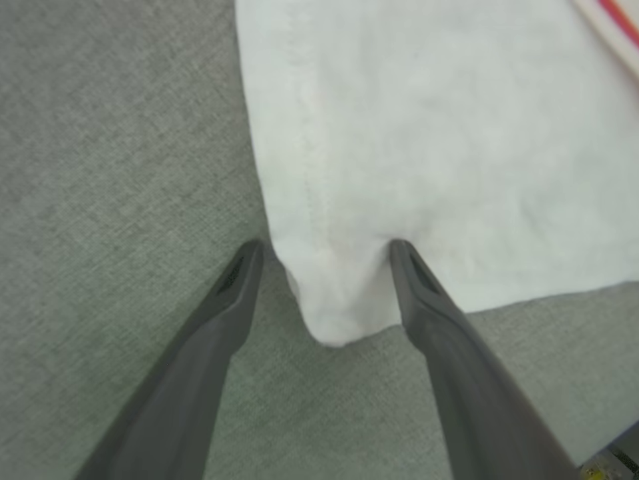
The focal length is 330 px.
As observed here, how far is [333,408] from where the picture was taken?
0.337 feet

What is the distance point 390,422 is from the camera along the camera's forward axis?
10.7 centimetres

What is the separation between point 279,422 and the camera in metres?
0.102

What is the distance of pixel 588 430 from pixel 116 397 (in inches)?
6.81

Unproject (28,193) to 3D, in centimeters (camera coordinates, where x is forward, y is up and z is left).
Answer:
(7.8, 1.2, 7.3)

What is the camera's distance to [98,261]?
0.083 m

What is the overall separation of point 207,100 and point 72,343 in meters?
0.076

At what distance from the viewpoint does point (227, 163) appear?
3.15 inches

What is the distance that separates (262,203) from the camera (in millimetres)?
84

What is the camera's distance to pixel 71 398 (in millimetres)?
92

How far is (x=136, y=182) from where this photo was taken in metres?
0.079

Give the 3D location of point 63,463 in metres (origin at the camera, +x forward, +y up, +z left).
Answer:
(0.098, -0.071, 0.081)

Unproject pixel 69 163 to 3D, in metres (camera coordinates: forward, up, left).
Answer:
(0.077, 0.019, 0.062)

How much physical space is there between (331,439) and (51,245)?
100mm

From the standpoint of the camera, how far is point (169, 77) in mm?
74

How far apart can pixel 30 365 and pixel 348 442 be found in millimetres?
99

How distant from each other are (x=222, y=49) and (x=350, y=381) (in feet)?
0.320

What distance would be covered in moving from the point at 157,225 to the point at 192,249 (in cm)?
1.1
